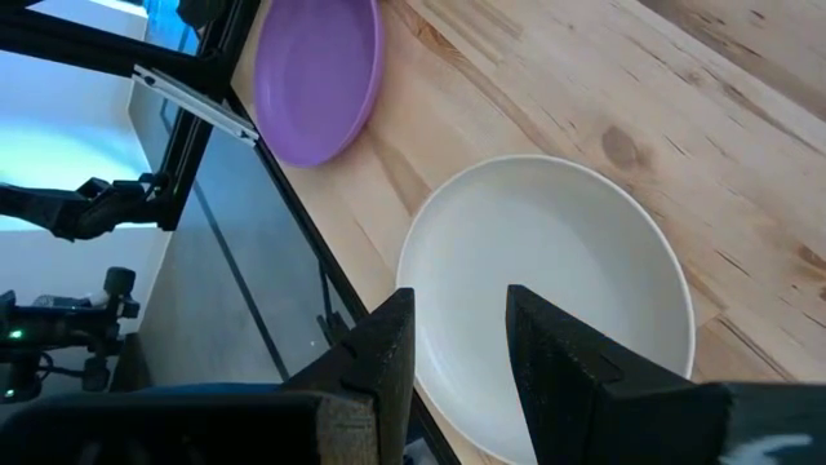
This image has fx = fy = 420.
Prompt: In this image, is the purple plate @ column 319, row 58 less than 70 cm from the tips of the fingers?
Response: yes

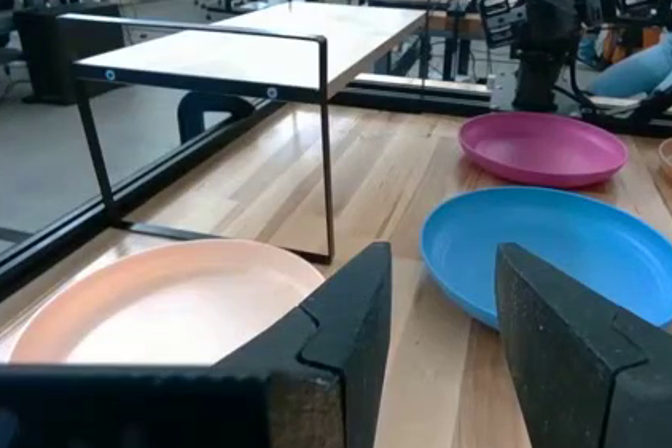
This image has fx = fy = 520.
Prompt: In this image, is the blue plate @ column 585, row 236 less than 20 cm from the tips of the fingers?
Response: no

